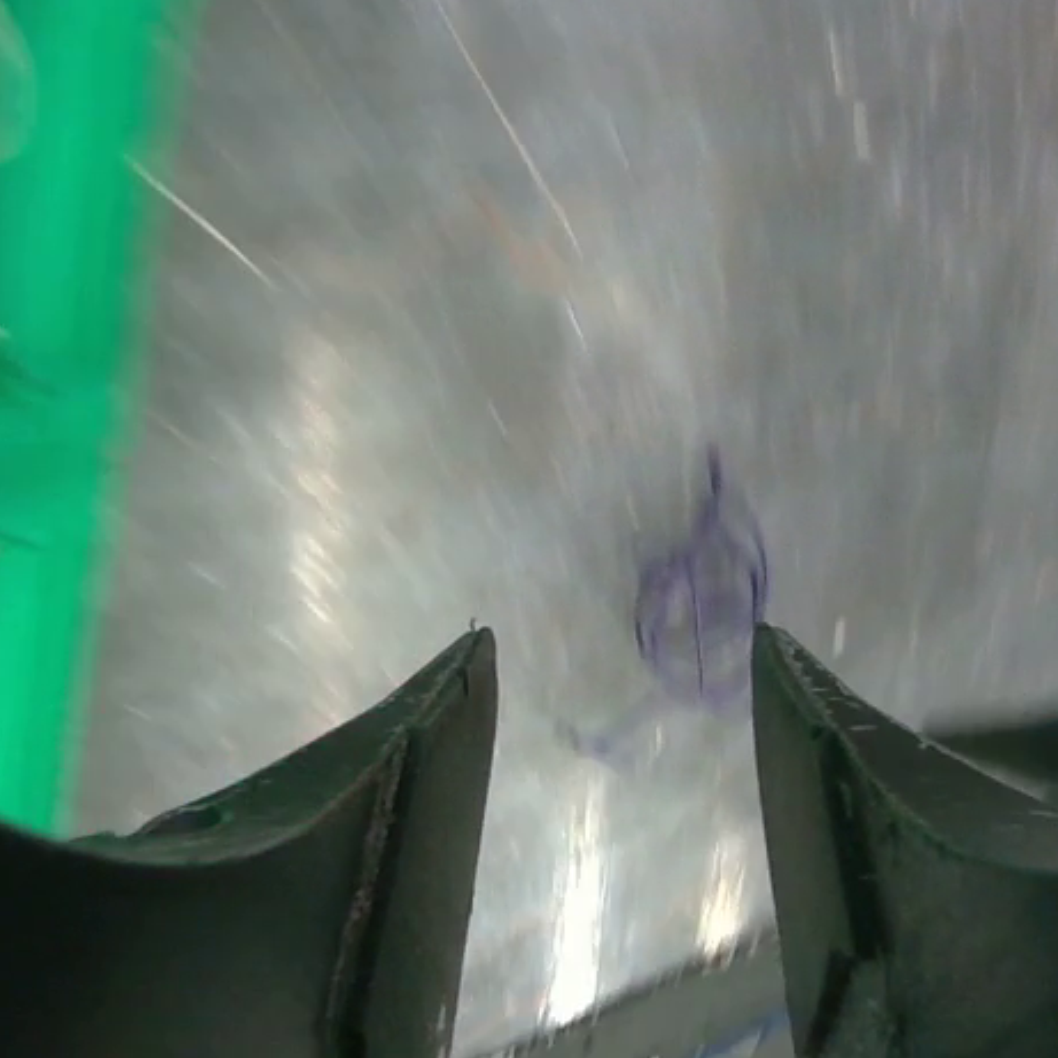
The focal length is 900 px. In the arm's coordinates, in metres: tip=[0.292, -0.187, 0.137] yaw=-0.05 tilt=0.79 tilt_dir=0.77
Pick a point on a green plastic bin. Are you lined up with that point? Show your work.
Green plastic bin: pixel (26, 95)
Spot straight below the gripper: (362, 486)
Offset right in the image ≈ -0.064 m
Offset up in the image ≈ 0.088 m
Image right, in the arm's axes = (cos(yaw), sin(yaw)) = (cos(-0.05), sin(-0.05)) = (0.999, -0.050)
Image up, in the arm's axes = (-sin(yaw), cos(yaw)) = (0.050, 0.999)
Move = offset right × image right + offset up × image up = -0.064 × (0.999, -0.050) + 0.088 × (0.050, 0.999) = (-0.060, 0.091) m
New position = tip + move = (0.292, -0.187) + (-0.060, 0.091) = (0.232, -0.096) m
Length of the move = √((-0.060)² + 0.091²) = 0.109 m
Lined up (within 0.02 m)? 0.109 ≥ 0.02, so no
